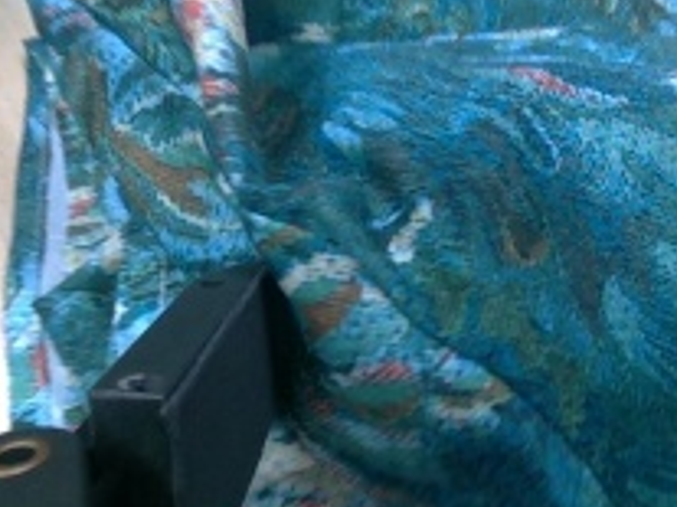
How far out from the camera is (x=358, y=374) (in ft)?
0.290

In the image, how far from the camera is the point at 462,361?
0.354 ft

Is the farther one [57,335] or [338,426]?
[57,335]

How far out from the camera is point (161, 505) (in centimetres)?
6.9

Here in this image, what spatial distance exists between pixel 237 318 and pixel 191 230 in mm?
20

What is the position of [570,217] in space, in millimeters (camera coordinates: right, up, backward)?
(38, 6, -113)

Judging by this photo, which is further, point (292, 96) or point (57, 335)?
point (57, 335)

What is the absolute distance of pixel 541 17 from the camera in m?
0.163

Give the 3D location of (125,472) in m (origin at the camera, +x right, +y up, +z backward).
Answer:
(-0.019, -0.020, -0.069)

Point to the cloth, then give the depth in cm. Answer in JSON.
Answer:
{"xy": [551, 191], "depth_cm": 11.5}

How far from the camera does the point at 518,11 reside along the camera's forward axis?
163 mm

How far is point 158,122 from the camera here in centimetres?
10.1

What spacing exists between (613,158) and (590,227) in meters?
0.012

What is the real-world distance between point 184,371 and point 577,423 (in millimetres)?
66

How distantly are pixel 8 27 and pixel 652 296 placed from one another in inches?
7.59

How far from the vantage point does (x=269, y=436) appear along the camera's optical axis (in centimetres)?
9.6

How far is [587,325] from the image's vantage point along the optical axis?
0.109 m

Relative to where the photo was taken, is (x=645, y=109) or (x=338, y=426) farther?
(x=645, y=109)
